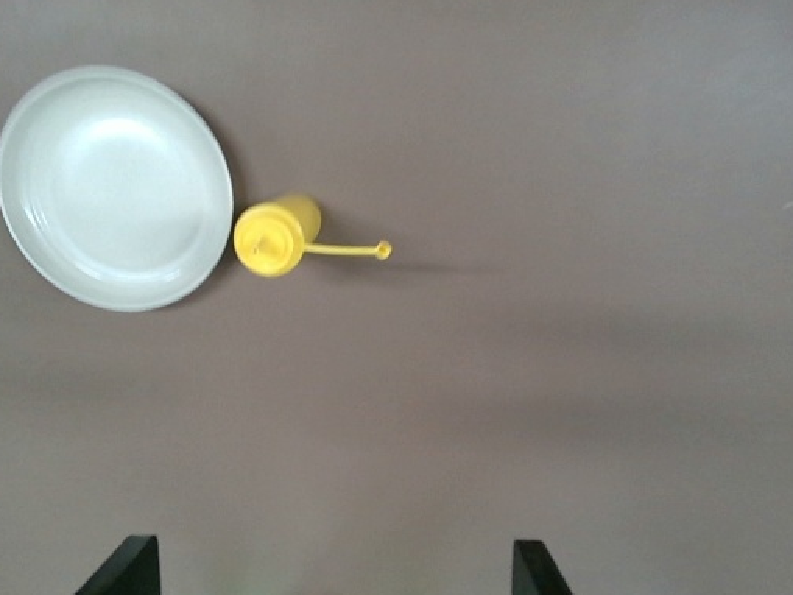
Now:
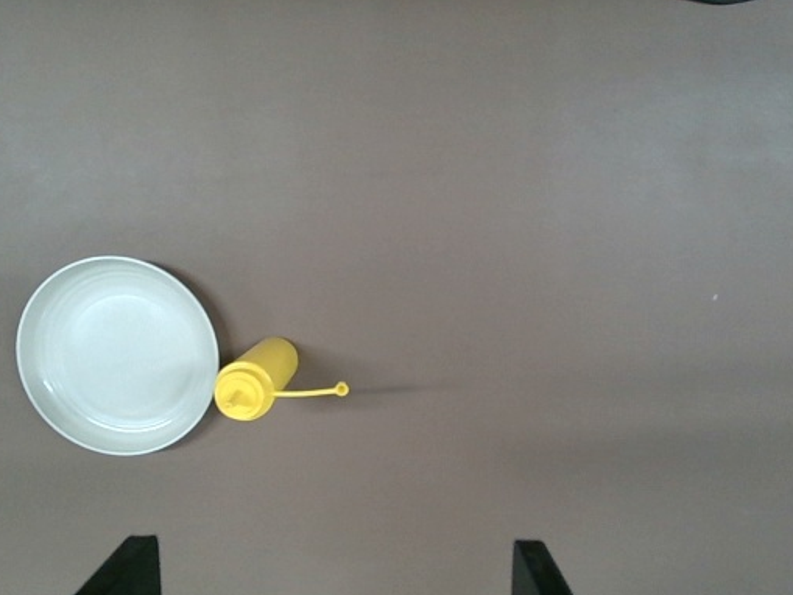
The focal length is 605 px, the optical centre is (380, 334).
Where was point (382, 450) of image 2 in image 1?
[401, 332]
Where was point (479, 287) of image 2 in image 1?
[534, 161]
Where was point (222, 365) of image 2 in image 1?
[238, 214]
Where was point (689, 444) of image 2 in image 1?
[724, 361]
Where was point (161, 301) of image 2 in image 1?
[170, 134]
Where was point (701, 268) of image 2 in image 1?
[780, 170]
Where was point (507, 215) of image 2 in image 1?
[579, 80]
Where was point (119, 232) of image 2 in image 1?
[124, 44]
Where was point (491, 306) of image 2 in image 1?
[544, 184]
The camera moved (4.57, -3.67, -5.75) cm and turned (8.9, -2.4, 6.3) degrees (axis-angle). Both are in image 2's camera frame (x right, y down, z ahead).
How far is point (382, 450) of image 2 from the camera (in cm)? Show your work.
Match in image 1: (401, 332)
Lens distortion: small
Without the rotation = (401, 332) rotated by (-8.9, 2.4, -6.3) degrees = (432, 423)
Shift in x = 432 - 382 = 50 px
Pixels from centre = 432 - 380 = 52 px
Depth = (focal length * move right - pixels from centre * move ahead) / shift = (605 * 4.57 - 52 * (-5.75)) / 50 = (2764.85 - (-299)) / 50 = 3063.85 / 50 = 61.3 cm
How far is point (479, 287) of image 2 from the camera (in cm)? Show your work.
Match in image 1: (534, 161)
Lens distortion: small
Without the rotation = (534, 161) rotated by (-8.9, 2.4, -6.3) degrees = (541, 241)
Shift in x = 541 - 479 = 62 px
Pixels from centre = 541 - 380 = 161 px
Depth = (focal length * move right - pixels from centre * move ahead) / shift = (605 * 4.57 - 161 * (-5.75)) / 62 = (2764.85 - (-925.75)) / 62 = 3690.6 / 62 = 59.5 cm
